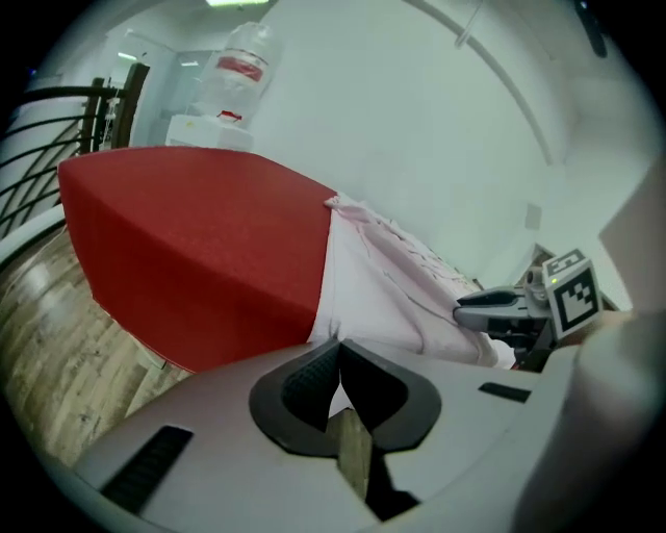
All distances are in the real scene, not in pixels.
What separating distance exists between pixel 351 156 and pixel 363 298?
2.591ft

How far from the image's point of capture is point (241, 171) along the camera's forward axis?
0.922ft

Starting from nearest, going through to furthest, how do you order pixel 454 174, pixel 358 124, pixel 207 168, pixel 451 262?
pixel 207 168, pixel 358 124, pixel 454 174, pixel 451 262

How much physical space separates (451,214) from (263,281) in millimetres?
1110

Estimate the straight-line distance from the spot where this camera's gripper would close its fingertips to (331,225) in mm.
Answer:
177

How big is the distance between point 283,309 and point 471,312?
0.22 m

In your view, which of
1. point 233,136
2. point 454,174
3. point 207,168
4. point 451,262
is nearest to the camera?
point 207,168

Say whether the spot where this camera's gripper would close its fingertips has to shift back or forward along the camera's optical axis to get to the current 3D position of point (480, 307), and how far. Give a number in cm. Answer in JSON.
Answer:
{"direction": "forward", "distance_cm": 5.4}

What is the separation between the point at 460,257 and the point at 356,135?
106.5cm

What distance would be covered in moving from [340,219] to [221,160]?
326mm

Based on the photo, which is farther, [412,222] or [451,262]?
[451,262]

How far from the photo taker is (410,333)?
0.13 meters

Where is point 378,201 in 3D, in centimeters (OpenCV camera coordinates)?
(22.2, -33.6, 80.4)

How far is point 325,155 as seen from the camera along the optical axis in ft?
2.24

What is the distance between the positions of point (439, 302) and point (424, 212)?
2.667 feet

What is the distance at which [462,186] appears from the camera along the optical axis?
75.0 cm

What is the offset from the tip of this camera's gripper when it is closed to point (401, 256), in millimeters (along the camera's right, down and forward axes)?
(91, -64, 123)

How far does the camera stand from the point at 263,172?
36.3 centimetres

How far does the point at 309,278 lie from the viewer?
129 millimetres

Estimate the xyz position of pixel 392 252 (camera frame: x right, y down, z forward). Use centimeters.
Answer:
(8.7, -1.7, 23.8)

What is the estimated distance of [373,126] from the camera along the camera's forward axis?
24.12 inches

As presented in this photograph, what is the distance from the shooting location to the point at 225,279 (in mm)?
83

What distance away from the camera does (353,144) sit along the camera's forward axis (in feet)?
2.16

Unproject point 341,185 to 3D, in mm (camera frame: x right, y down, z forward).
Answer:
(24, -400, 761)

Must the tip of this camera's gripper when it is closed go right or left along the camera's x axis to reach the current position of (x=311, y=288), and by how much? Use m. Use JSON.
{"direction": "left", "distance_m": 0.028}

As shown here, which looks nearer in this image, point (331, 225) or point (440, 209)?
point (331, 225)
